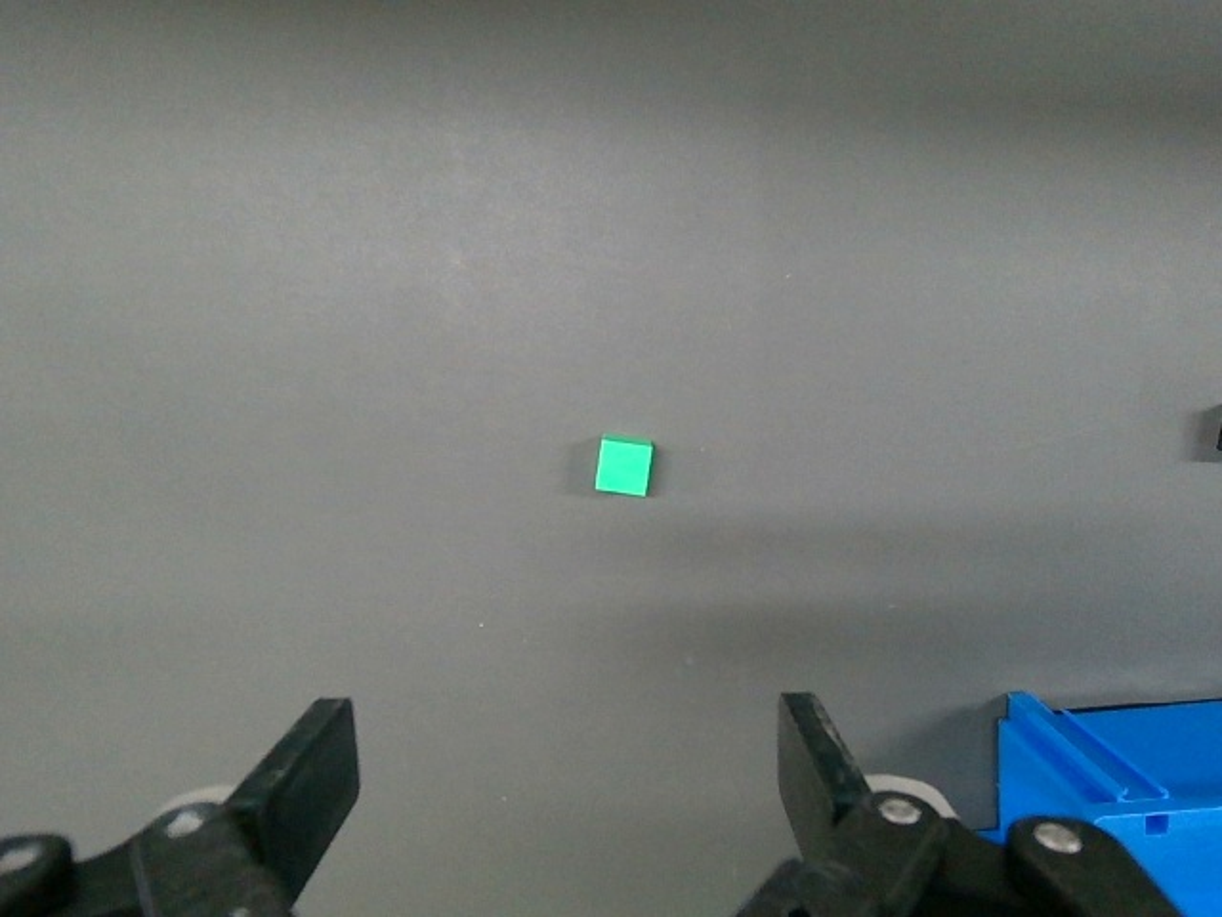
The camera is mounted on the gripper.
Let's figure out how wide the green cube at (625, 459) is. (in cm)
3.8 centimeters.
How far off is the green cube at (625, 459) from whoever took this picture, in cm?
52.1 centimeters.
